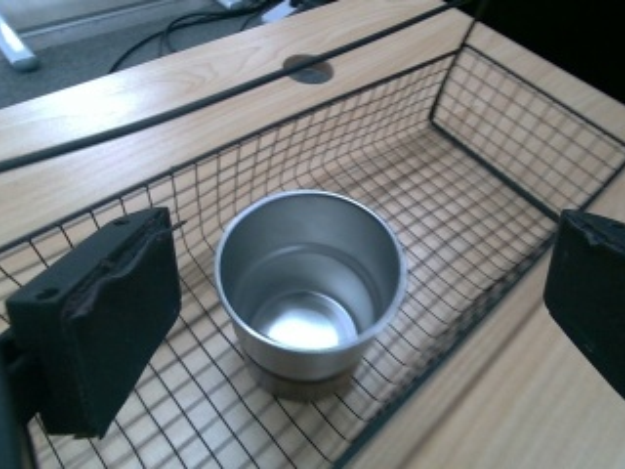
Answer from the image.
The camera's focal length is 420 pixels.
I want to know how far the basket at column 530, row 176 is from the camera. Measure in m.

Relative to the camera, the basket at column 530, row 176 sits at a depth of 0.346m.

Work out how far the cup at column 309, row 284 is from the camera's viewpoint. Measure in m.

The cup at column 309, row 284 has a depth from the camera of 0.248m.

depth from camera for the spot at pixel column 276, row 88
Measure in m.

As far as I can tell, the spot at pixel column 276, row 88 is 0.379m from the camera.

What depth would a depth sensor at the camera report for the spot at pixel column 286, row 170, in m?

The estimated depth of the spot at pixel column 286, row 170 from the camera is 0.318m.

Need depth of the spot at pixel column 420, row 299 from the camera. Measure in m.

From the viewpoint of this photo, the spot at pixel column 420, row 299 is 0.266m away.

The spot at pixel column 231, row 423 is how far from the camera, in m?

As far as I can tell, the spot at pixel column 231, row 423 is 0.213m from the camera.

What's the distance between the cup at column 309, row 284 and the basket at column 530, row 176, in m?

The real-world distance between the cup at column 309, row 284 and the basket at column 530, row 176 is approximately 0.224m.

